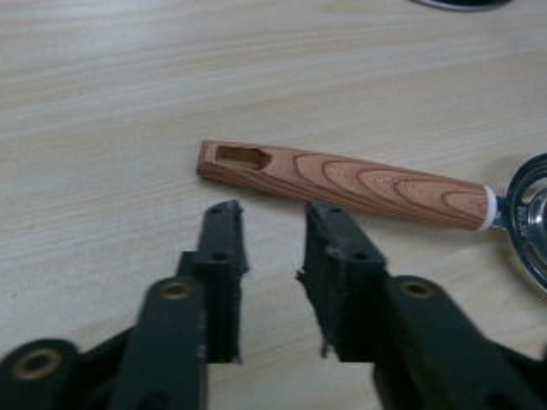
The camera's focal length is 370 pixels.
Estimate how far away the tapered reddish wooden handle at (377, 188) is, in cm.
17.8
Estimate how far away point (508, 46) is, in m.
0.24
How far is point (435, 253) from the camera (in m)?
0.18
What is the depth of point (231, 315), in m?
0.08
